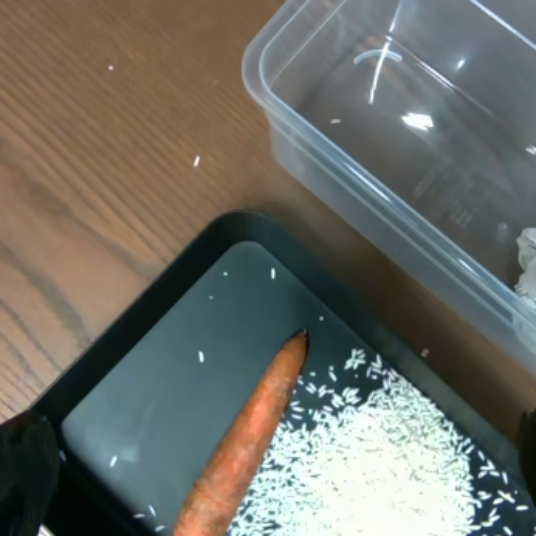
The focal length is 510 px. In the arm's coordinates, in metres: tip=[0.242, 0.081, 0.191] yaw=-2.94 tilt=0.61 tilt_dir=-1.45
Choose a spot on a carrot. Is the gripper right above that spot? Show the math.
Carrot: at (220, 488)
Going straight down, the gripper lands at: (261, 369)
Gap right in the image ≈ -0.020 m
Gap up in the image ≈ -0.060 m
Image right, in the arm's axes = (cos(yaw), sin(yaw)) = (cos(-2.94), sin(-2.94)) = (-0.980, -0.200)
Image up, in the arm's axes = (-sin(yaw), cos(yaw)) = (0.200, -0.980)
Move = gap right * image right + gap up * image up = -0.020 * (-0.980, -0.200) + (-0.060) * (0.200, -0.980) = (0.008, 0.063) m
Goal = tip + move = (0.242, 0.081) + (0.008, 0.063) = (0.250, 0.144) m
Length of the move = sqrt(0.008^2 + 0.063^2) = 0.064 m
Lined up (within 0.02 m)? 0.064 >= 0.02, so no
